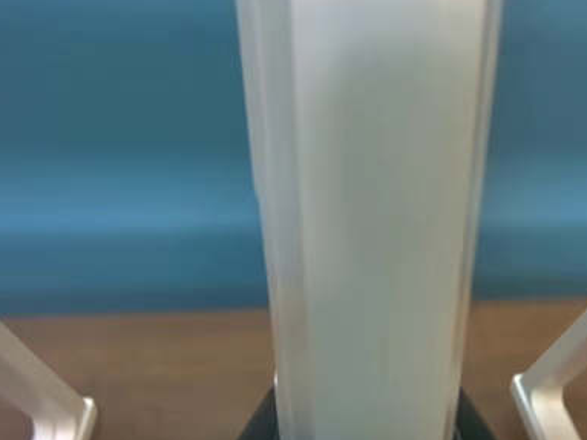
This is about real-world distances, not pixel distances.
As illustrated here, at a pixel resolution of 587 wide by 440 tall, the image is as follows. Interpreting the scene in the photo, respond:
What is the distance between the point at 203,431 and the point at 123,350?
0.090 m

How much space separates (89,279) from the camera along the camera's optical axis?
104mm

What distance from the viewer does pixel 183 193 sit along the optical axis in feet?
0.325

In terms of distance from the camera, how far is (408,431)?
5.9 cm

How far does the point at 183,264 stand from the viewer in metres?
0.102

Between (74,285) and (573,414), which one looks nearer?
(74,285)

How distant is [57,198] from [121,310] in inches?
1.00

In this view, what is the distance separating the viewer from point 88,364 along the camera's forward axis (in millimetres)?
355

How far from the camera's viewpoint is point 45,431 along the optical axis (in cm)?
29.5

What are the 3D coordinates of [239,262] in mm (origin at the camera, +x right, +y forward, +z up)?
(-10, 102, -9)

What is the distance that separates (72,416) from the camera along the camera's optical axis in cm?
29.6

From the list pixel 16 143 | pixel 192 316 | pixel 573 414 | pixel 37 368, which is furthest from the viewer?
pixel 192 316

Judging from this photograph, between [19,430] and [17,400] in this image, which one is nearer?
[17,400]

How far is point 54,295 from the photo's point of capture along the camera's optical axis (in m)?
0.105

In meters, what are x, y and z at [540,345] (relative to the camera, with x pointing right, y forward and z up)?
(0.183, 0.347, -0.093)

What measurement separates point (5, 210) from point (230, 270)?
4.2 centimetres

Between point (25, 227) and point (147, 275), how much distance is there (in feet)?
0.077

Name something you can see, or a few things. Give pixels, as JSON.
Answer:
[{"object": "pipette", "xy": [373, 187]}]
